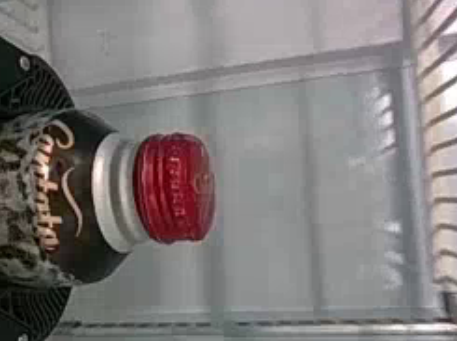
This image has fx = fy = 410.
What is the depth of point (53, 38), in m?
0.33
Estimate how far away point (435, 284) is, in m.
0.27
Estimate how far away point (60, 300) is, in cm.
15.5
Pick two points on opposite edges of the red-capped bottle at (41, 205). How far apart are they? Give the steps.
Real size ≈ 5.6 cm
Edges: (41, 114), (41, 286)
Size in the image = 286 − 114 = 172 px
